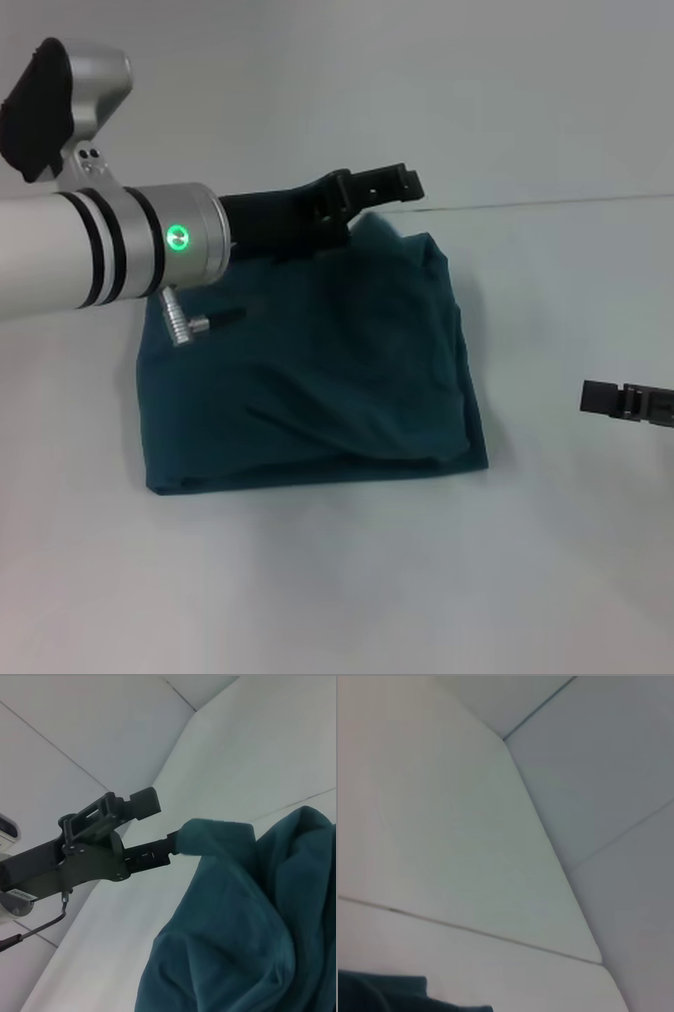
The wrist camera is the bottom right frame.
When you look at this picture and think about how far things are from the camera, which would you say is nearer, the surface at (498, 749) or the surface at (485, 889)? Tell me briefly.
the surface at (485, 889)
Between the surface at (348, 956) and the surface at (560, 705), which is at greater depth? Answer in a sentence.
The surface at (560, 705) is more distant.
What's the distance from my viewpoint to the surface at (654, 958)? Measure in centimeters. Roughly is fine. Tell me briefly.
Close to 72 centimeters.
Depth check: is the surface at (375, 966) in front of the surface at (622, 731) from the camera's point of view? Reply YES or NO.
YES
Please give distance of the surface at (348, 956) from the surface at (654, 958). Measure in centimeters. Roughly is fine. Tell me briefly.
Best guess: 56 centimeters.
Distance of the surface at (375, 966) relative to the surface at (485, 889)? Measure in centimeters. Roughly is fine. Tell me briefly.
Estimated: 23 centimeters.
